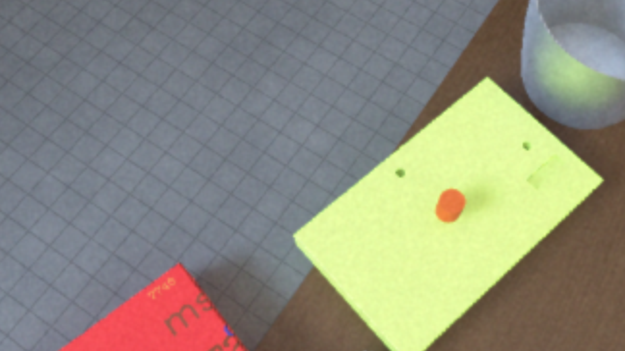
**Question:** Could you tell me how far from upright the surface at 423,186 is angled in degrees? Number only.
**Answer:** 90

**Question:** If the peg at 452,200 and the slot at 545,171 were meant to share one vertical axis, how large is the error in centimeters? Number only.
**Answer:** 6

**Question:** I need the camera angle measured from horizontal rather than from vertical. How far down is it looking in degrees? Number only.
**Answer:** 66

